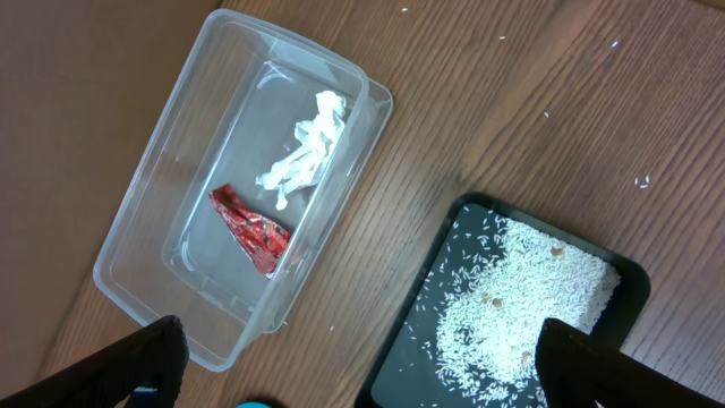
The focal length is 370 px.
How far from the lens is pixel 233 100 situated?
0.448 m

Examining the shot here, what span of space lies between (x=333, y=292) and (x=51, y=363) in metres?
0.449

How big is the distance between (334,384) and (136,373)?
0.396 metres

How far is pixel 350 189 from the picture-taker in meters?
0.430

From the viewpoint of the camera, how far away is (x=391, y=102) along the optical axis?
0.422 m

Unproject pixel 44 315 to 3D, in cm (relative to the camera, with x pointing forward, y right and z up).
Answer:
(49.1, -42.4, -15.3)

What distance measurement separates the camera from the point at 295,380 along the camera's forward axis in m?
0.440

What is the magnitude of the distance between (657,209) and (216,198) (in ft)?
1.529

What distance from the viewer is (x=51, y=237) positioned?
440mm

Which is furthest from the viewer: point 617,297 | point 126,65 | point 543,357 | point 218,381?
point 218,381

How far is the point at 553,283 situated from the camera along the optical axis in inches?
14.69

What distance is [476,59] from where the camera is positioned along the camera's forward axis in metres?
0.404

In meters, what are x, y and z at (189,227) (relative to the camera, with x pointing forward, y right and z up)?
(0.473, -0.219, -0.032)

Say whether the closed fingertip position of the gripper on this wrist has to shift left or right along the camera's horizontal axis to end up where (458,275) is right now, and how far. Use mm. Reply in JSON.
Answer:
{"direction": "right", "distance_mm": 107}

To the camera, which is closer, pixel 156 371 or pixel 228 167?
pixel 156 371

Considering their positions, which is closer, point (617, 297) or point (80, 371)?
point (80, 371)

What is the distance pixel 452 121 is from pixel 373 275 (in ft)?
0.640

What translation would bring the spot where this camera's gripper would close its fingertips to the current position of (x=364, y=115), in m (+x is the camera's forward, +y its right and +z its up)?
(0.264, 0.005, 0.120)

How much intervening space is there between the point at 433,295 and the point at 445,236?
66 millimetres

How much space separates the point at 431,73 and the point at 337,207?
0.616ft

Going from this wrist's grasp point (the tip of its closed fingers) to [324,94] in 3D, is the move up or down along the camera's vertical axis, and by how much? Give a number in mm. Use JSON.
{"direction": "up", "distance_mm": 141}

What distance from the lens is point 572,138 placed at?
37.8 centimetres

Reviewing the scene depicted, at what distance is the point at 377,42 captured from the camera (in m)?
0.432

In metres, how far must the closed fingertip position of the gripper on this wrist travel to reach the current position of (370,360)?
0.357

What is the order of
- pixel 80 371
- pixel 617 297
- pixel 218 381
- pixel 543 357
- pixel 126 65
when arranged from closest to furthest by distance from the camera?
pixel 80 371 → pixel 543 357 → pixel 617 297 → pixel 126 65 → pixel 218 381

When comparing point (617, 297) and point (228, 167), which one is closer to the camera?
point (617, 297)

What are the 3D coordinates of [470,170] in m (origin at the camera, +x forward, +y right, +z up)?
(0.402, 0.122, 0.035)
